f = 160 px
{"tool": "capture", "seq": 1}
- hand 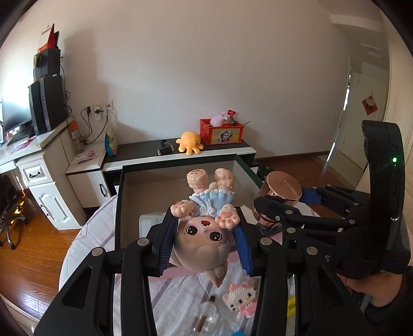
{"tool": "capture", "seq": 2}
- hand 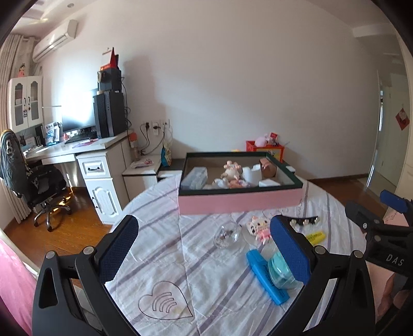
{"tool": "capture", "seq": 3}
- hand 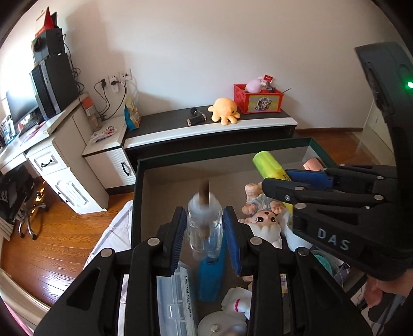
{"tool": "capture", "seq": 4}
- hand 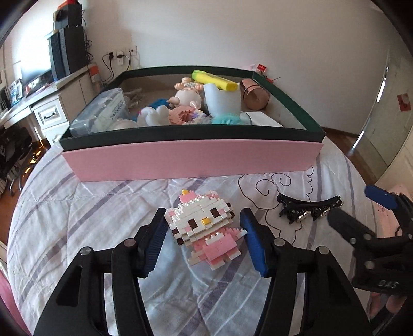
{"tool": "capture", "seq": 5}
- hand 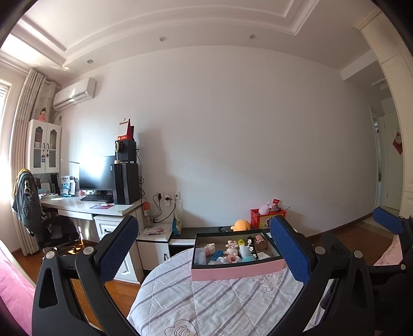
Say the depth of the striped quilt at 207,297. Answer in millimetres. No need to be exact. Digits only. 303
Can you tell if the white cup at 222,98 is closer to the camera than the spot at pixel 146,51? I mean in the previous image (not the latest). yes
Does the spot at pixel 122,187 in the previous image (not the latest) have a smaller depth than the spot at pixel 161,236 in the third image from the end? no
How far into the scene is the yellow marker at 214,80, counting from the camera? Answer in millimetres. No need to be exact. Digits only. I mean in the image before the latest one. 191
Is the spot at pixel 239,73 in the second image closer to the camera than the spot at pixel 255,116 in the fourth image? no
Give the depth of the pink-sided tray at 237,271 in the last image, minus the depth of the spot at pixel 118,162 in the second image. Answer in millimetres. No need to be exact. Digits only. -738
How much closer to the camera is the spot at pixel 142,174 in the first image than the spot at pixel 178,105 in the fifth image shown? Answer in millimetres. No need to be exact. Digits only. 1254
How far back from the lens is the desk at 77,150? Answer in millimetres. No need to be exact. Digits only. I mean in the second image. 904
